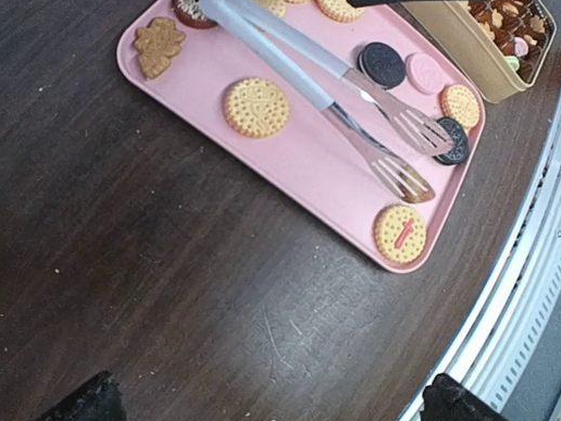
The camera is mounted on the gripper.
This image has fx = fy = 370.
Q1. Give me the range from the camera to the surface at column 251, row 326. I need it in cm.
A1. Maybe 26.0 cm.

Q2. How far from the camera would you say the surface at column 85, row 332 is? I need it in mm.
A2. Estimated at 225 mm.

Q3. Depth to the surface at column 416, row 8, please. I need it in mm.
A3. Roughly 330 mm.

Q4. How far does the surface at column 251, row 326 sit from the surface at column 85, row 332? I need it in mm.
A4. Straight line: 122 mm.

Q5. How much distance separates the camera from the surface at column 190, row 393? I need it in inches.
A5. The depth is 9.5 in.

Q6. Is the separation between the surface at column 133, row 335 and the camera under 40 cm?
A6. yes

